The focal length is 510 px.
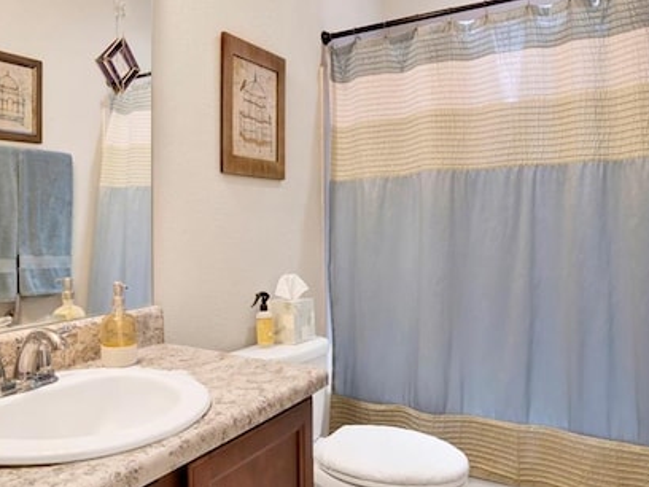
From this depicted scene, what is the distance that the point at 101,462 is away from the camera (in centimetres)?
67

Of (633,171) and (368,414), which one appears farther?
(368,414)

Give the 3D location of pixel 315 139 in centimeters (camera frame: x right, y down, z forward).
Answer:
(-4, -46, 221)

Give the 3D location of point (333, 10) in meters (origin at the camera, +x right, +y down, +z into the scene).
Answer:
(0.04, -1.05, 2.27)

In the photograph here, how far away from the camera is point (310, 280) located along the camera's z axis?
218cm

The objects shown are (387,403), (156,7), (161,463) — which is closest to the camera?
(161,463)

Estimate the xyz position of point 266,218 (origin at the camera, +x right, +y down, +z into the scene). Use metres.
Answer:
(-0.22, -0.09, 1.87)

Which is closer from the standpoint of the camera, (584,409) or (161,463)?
(161,463)

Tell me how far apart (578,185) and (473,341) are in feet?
2.26

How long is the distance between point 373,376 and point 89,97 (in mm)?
1566

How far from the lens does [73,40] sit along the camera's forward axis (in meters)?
1.18

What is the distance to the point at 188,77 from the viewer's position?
4.92ft

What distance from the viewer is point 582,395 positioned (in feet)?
6.16

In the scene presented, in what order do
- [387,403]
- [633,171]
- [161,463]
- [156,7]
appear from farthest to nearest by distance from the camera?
[387,403] → [633,171] → [156,7] → [161,463]

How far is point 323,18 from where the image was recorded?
2.20 meters

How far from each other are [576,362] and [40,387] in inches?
67.4

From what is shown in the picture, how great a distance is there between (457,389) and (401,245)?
602 millimetres

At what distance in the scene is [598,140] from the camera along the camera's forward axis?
71.8 inches

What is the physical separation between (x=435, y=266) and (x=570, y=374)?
0.60 m

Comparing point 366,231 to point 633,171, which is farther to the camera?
point 366,231

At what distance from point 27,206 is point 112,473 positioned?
0.71 metres

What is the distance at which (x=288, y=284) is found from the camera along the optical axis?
1.80 metres

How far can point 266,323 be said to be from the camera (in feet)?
5.68
